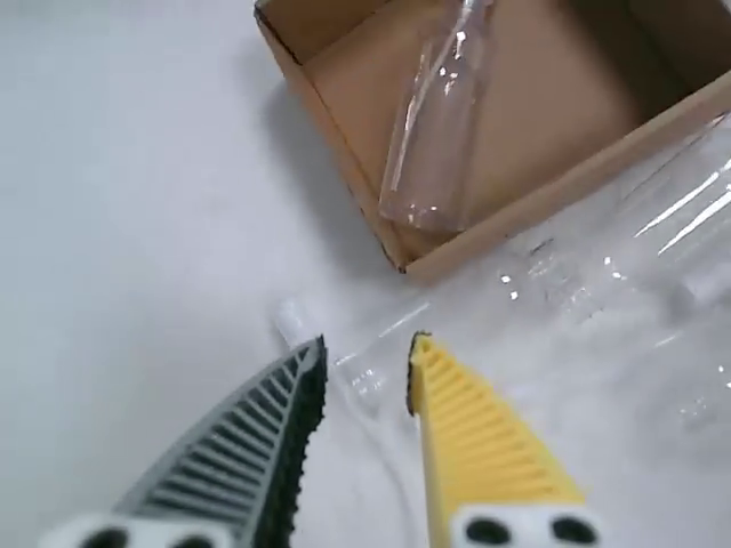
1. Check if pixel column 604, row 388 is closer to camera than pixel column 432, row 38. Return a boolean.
true
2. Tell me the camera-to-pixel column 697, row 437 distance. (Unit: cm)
22.2
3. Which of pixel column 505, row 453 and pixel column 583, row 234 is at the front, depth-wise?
pixel column 505, row 453
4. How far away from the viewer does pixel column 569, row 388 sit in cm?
24.2
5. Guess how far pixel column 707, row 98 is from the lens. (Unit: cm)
20.6
